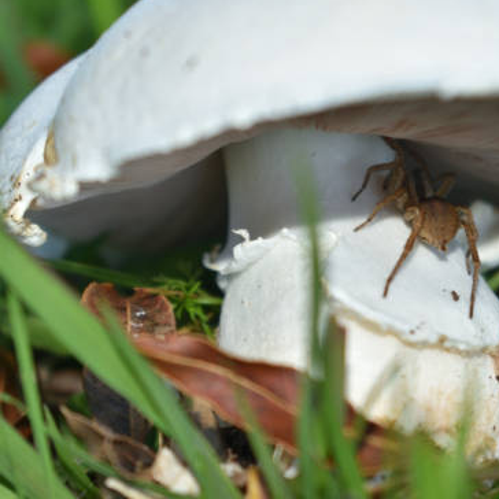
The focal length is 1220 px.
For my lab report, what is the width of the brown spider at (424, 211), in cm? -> 1.8 centimeters
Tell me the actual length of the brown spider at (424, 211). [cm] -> 2.8 centimeters
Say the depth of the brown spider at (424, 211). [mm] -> 169 millimeters
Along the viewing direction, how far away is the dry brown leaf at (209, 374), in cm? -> 15.0 centimeters
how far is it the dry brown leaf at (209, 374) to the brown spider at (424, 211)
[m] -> 0.038 meters
